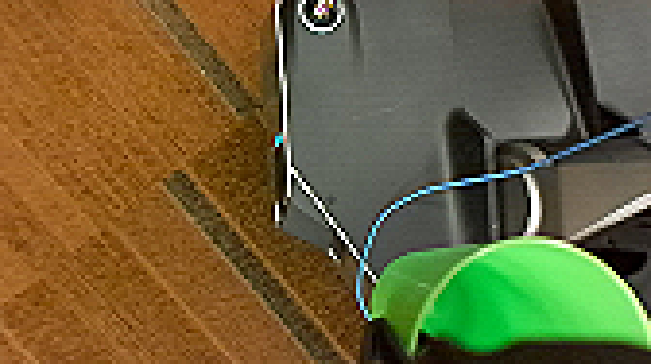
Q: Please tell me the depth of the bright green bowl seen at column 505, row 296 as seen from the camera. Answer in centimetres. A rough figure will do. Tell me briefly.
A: About 16 cm from the camera.
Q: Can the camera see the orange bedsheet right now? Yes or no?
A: No.
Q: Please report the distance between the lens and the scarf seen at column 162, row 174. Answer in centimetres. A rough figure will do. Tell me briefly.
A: I'd need a view that shows the scarf, and this one doesn't.
